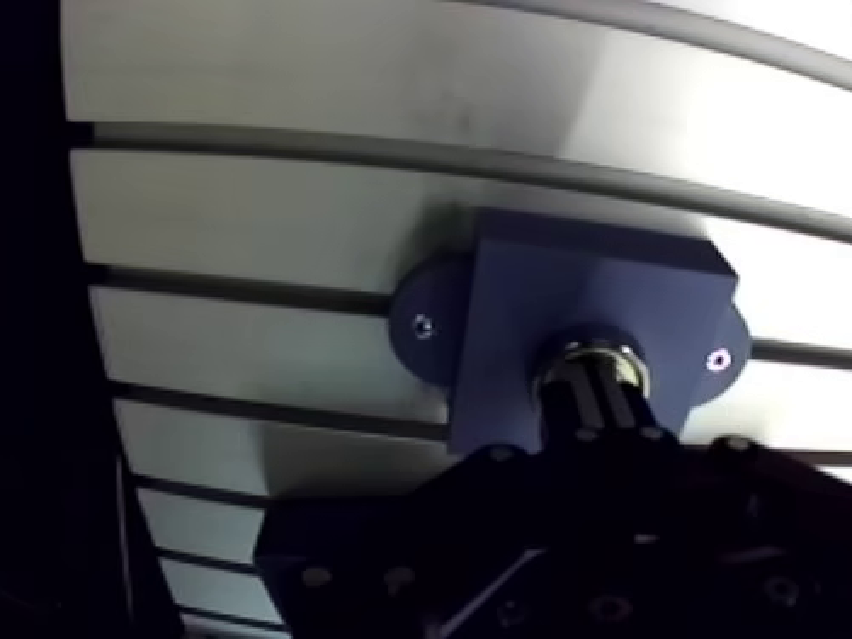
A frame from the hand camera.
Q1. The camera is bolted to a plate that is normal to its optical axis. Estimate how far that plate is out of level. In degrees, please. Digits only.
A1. 31

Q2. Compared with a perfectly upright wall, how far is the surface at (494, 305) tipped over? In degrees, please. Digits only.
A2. 89

